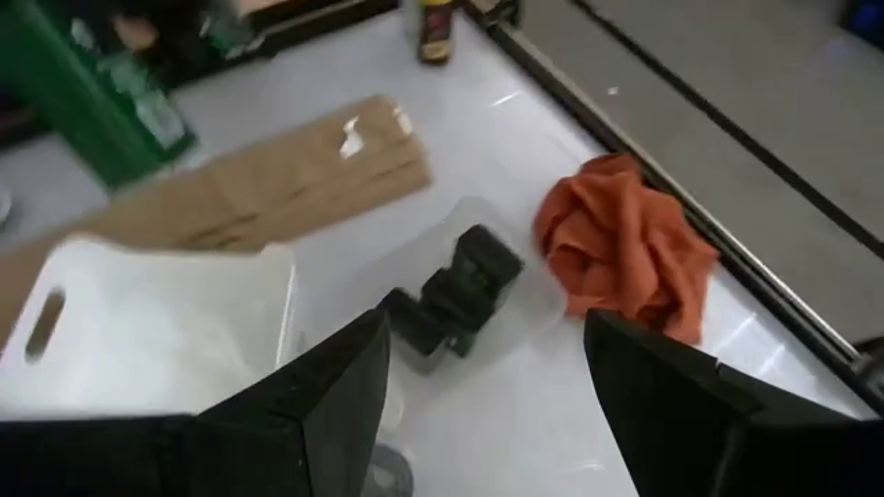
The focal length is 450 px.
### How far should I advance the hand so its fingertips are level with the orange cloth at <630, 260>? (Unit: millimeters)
It's 290 millimeters.

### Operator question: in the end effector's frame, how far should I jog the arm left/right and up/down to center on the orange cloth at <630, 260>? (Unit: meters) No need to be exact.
To center the orange cloth at <630, 260> on the tool axis, the gripper moves 0.16 meters right and 0.10 meters down.

